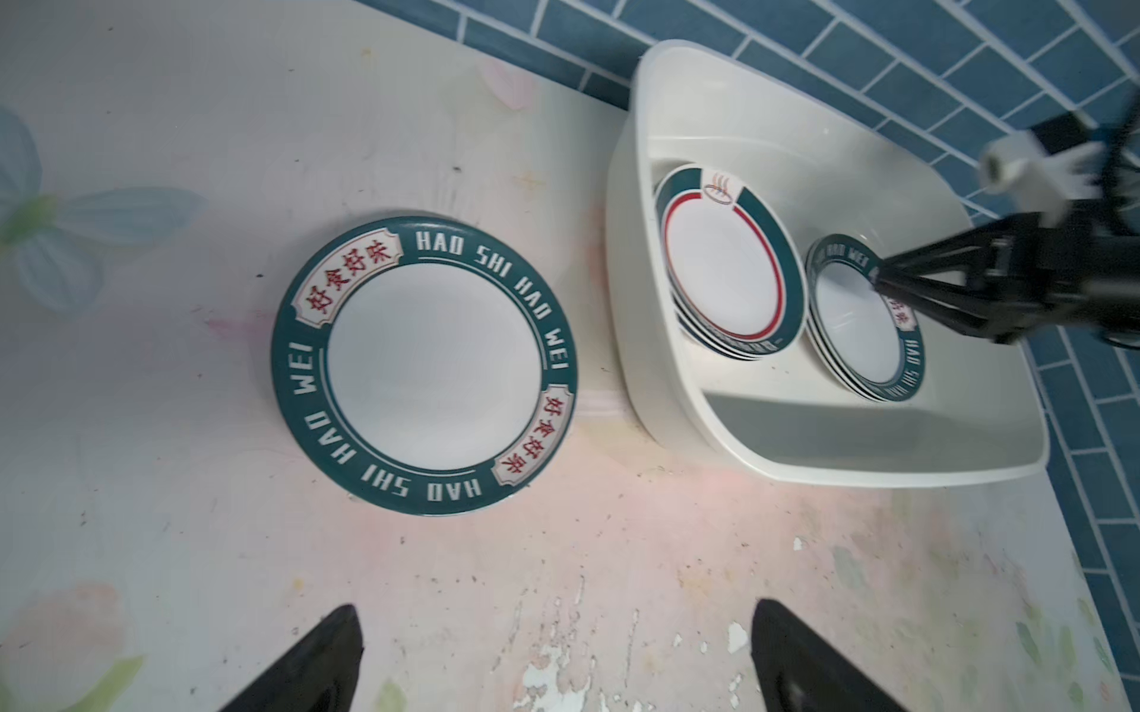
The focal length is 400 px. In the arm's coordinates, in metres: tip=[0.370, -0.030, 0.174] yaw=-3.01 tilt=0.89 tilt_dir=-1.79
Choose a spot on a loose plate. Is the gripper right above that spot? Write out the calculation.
Loose plate: pixel (425, 364)
Going straight down, the gripper lands at: (440, 575)
Offset right in the image ≈ -0.022 m
Offset up in the image ≈ 0.118 m
Image right, in the arm's axes = (cos(yaw), sin(yaw)) = (cos(-3.01), sin(-3.01)) = (-0.991, -0.131)
Image up, in the arm's axes = (-sin(yaw), cos(yaw)) = (0.131, -0.991)
Move = offset right * image right + offset up * image up = -0.022 * (-0.991, -0.131) + 0.118 * (0.131, -0.991) = (0.037, -0.114) m
New position = tip + move = (0.370, -0.030) + (0.037, -0.114) = (0.407, -0.144) m
Length of the move = sqrt(0.037^2 + (-0.114)^2) = 0.120 m
Lined up (within 0.02 m)? 0.120 >= 0.02, so no
